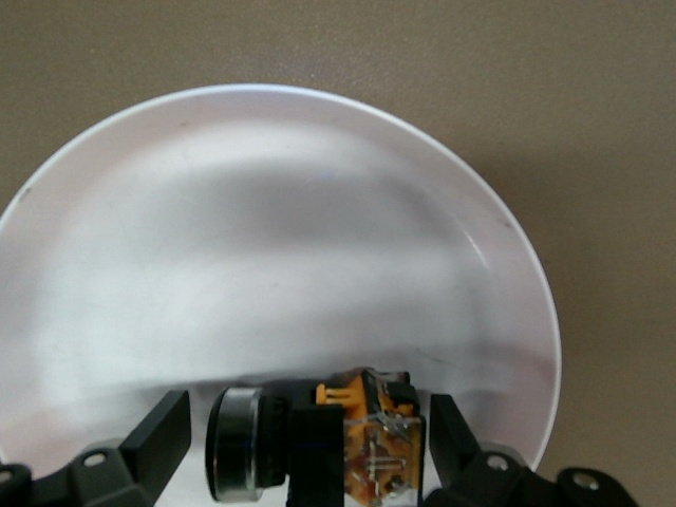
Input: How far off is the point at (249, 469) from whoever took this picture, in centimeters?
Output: Around 12.1 centimeters.
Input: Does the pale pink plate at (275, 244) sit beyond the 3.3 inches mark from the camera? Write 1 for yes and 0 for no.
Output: 1
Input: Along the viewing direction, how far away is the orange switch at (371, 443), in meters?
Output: Roughly 0.124 meters.
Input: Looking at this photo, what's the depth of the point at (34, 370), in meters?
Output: Roughly 0.140 meters.
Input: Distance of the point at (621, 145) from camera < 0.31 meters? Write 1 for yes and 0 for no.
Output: 1
